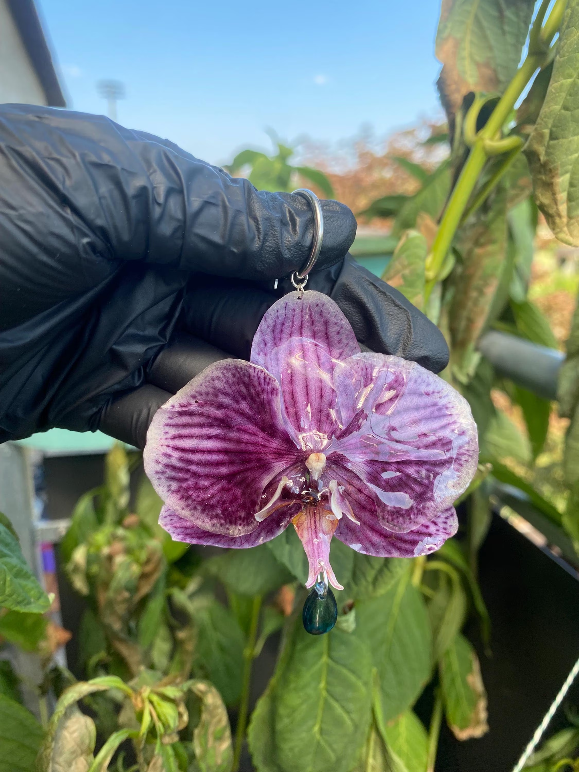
### does the orchid flower pendant at (313, 445) sit further than 0.4 m away from the lens
No

### Compute the depth of the blue glass teardrop bead at (319, 612) in camera coordinates.
It's 0.169 m away.

### How much farther off is point (577, 30) than the dark purple striped petal at (219, 447)?
Around 0.025 m deeper.

### distance from camera to the metal split ring at (315, 242)?
0.182 m or so.

### If I'm looking through this camera, how far away is point (344, 291)?
0.199 m.

### depth of point (154, 241)
It's roughly 0.184 m from the lens.

### Please tell me the depth of point (124, 166) as seen from the camera.
Estimated at 0.177 m.

